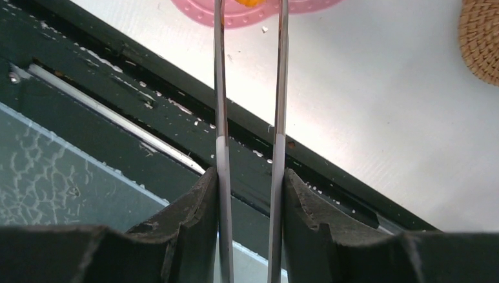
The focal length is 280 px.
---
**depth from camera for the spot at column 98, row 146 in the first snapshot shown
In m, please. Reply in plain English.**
The camera sees the spot at column 98, row 146 in the first snapshot shown at a depth of 0.321m.

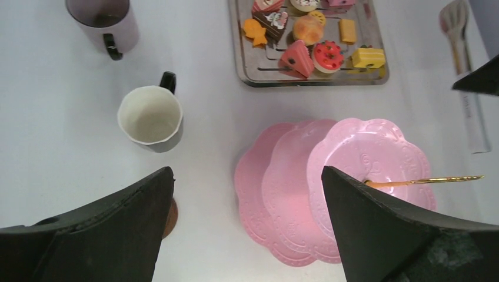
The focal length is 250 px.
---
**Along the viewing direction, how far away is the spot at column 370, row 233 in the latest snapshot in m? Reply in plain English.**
Relative to the camera, the spot at column 370, row 233 in the latest snapshot sits at a depth of 0.091m.

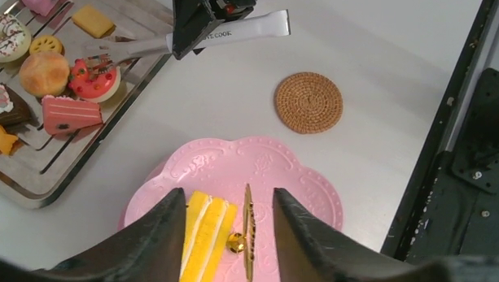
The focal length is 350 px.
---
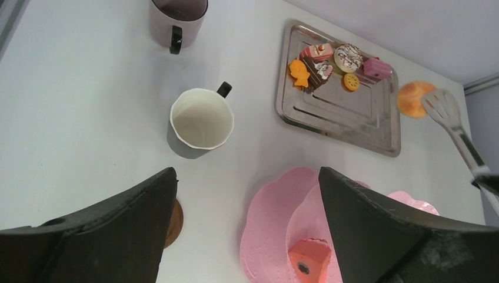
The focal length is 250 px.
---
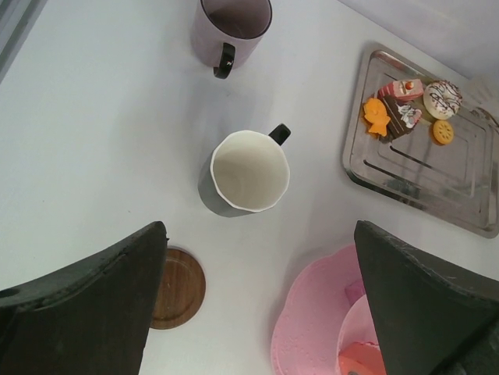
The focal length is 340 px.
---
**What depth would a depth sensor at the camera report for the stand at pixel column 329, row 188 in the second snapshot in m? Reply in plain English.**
The camera sees the stand at pixel column 329, row 188 in the second snapshot at a depth of 0.137m.

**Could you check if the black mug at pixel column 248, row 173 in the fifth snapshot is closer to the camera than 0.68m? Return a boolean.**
true

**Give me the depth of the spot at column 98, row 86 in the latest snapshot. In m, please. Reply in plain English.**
From the lens, the spot at column 98, row 86 in the latest snapshot is about 0.413m away.

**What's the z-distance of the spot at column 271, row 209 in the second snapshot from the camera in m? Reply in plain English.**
The camera depth at the spot at column 271, row 209 in the second snapshot is 0.351m.

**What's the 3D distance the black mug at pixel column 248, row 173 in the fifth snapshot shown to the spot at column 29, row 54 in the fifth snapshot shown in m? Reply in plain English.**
From the black mug at pixel column 248, row 173 in the fifth snapshot shown to the spot at column 29, row 54 in the fifth snapshot shown it is 0.286m.

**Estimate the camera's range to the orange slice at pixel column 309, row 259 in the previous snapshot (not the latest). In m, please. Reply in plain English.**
Along the camera's viewing axis, the orange slice at pixel column 309, row 259 in the previous snapshot (not the latest) is 0.310m out.

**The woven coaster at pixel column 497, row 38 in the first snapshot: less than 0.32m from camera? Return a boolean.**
true

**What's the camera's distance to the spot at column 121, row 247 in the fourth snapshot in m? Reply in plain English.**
From the lens, the spot at column 121, row 247 in the fourth snapshot is about 0.085m away.

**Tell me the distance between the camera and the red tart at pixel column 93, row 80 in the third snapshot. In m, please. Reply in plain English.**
Measured from the camera, the red tart at pixel column 93, row 80 in the third snapshot is 0.470m away.

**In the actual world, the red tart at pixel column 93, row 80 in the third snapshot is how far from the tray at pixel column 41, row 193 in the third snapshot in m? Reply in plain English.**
The red tart at pixel column 93, row 80 in the third snapshot and the tray at pixel column 41, row 193 in the third snapshot sit about 0.164m from each other.

